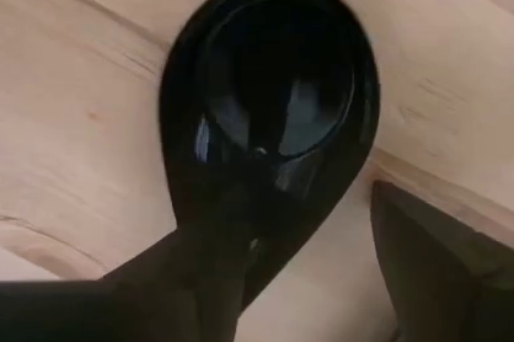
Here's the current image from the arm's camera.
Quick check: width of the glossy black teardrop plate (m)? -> 0.072 metres.
